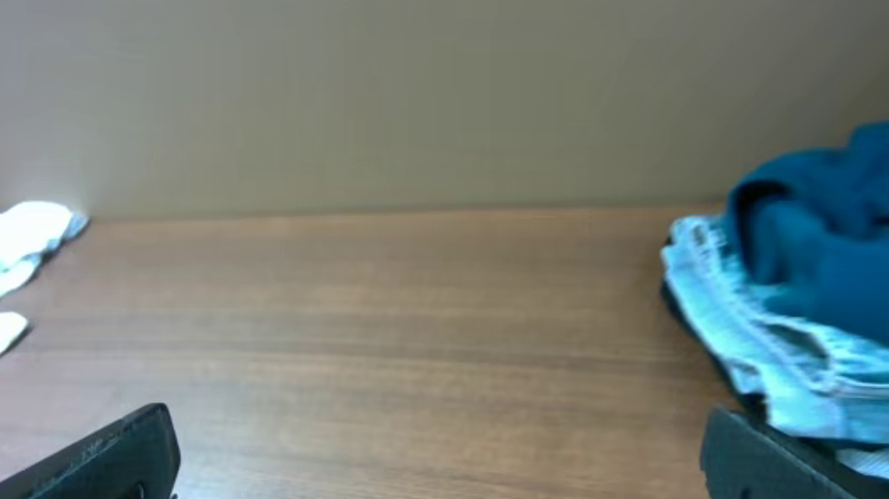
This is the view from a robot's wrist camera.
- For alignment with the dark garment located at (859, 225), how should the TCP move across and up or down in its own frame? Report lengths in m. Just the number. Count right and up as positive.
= [+0.243, -0.060]
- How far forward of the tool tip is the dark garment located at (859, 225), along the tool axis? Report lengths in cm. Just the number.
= 22.8
